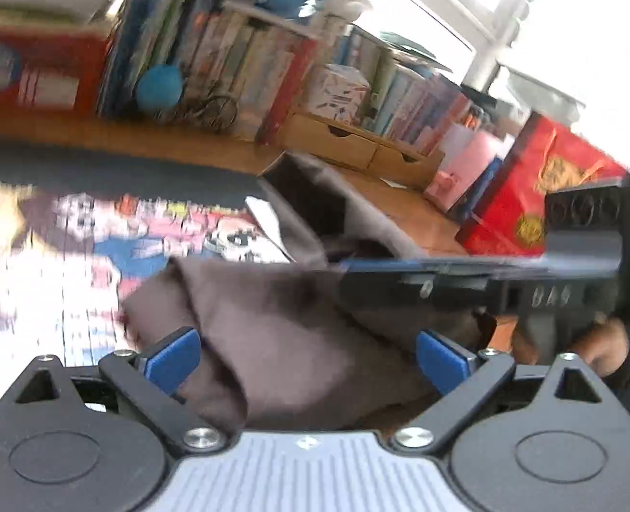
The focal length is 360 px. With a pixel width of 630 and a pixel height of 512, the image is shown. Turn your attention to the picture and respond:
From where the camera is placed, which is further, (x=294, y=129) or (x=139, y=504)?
(x=294, y=129)

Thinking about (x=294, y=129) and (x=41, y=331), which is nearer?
(x=41, y=331)

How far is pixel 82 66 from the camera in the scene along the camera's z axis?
1.290ft

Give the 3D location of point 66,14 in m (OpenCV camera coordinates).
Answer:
(-0.305, -0.296, 0.290)

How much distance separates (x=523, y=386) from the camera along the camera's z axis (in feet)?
0.269

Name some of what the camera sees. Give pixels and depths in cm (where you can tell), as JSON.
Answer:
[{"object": "colourful printed mat", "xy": [67, 247], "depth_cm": 22.5}, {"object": "red bag", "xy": [541, 189]}, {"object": "brown garment", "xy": [289, 343]}]

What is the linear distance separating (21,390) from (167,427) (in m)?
0.045

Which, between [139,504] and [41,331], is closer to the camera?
[139,504]

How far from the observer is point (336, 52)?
68.0cm

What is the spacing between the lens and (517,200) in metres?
0.617

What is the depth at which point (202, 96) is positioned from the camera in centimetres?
56.9

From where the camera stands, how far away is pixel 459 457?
2.15 inches

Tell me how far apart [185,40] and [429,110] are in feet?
2.065

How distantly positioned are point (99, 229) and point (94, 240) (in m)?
0.018

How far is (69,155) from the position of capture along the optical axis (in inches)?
13.13

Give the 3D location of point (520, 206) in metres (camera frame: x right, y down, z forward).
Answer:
(0.396, -0.094, 0.612)

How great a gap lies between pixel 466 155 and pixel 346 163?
0.338 m

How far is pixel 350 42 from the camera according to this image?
0.679 metres
